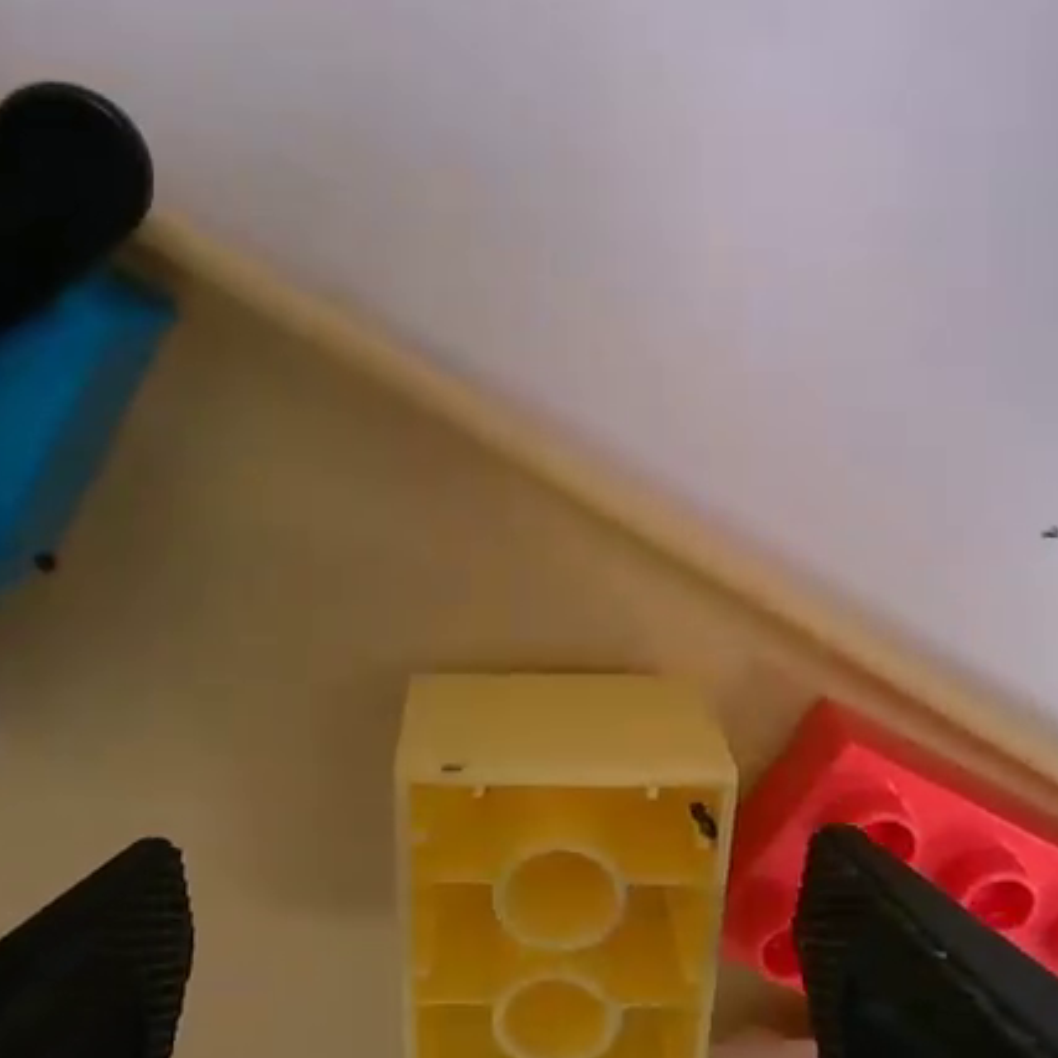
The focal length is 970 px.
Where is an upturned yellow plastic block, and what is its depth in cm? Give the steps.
Location: (568, 729)
Endpoints: (405, 896), (722, 896)
Span in the image = 722 - 405 = 317 px
Actual span ≈ 3.1 cm
Depth = focal length × actual span / span in the image = 970 × 3.1 / 317 = 9.5 cm
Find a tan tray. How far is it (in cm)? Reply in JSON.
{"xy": [261, 677], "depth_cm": 11.5}
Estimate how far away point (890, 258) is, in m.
0.100
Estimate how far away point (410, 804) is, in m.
0.091
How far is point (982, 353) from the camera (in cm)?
10.3
